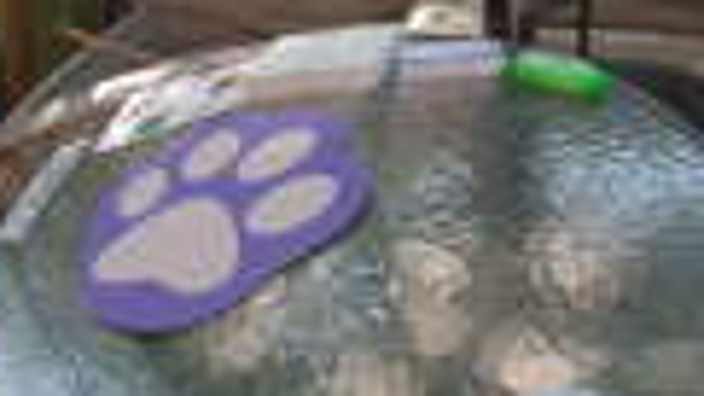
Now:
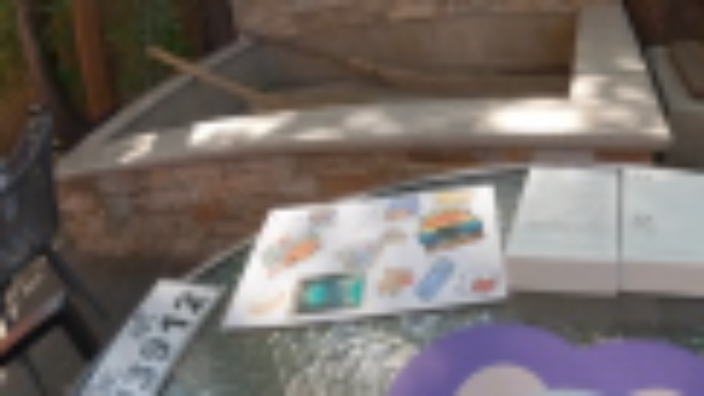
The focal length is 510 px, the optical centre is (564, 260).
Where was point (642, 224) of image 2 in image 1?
[330, 52]
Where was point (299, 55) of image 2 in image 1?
[189, 18]
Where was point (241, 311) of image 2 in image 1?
[104, 145]
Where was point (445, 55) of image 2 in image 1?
[320, 6]
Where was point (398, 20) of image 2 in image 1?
out of view
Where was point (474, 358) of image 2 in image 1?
[211, 132]
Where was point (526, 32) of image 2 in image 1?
out of view
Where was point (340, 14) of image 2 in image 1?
out of view
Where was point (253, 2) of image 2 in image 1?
out of view
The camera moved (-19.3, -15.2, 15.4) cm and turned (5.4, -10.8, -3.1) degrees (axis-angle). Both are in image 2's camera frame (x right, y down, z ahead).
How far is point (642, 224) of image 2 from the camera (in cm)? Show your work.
Match in image 1: (330, 52)
Lens distortion: too large to triangulate
Estimated depth ≈ 35.0 cm
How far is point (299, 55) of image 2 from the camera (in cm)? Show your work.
Match in image 1: (189, 18)
Lens distortion: too large to triangulate
Estimated depth ≈ 281.9 cm
